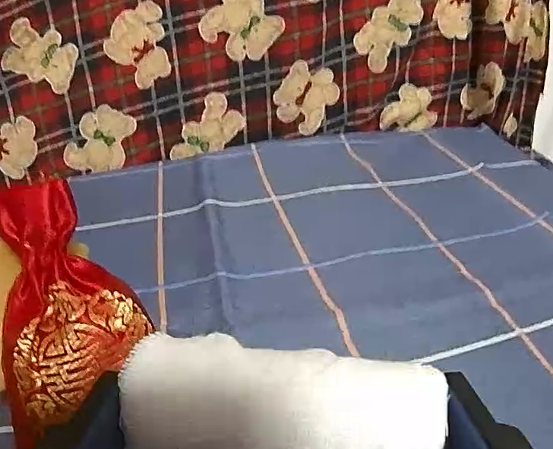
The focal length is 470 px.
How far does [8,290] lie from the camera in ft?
0.548

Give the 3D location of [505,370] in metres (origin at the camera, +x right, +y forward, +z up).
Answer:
(0.109, 0.195, -0.068)

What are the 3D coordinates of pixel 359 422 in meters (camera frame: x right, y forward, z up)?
(0.018, 0.093, -0.042)

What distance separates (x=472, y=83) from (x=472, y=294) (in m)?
0.320

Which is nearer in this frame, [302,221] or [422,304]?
[422,304]

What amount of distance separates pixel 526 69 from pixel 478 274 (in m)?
0.311

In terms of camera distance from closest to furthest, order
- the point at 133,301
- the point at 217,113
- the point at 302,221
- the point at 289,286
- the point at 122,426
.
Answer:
the point at 122,426, the point at 133,301, the point at 289,286, the point at 302,221, the point at 217,113

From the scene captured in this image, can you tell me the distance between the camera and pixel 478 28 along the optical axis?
438mm

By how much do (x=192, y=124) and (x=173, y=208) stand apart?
118mm

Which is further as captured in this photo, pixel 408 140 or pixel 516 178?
pixel 408 140

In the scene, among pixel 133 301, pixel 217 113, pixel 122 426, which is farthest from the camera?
pixel 217 113

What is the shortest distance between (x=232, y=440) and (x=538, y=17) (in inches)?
20.23

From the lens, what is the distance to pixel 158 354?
0.108 m

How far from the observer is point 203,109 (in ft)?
1.407

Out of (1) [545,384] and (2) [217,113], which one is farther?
(2) [217,113]

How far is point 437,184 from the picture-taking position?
1.204ft

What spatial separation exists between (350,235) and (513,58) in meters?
0.304

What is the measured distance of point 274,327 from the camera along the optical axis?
231 millimetres

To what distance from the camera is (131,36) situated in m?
0.378

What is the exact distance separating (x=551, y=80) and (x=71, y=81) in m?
0.550

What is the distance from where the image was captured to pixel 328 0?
1.297ft

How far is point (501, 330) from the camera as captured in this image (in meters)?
0.218

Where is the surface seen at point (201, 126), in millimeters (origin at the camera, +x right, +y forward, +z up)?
(-71, 437, 94)
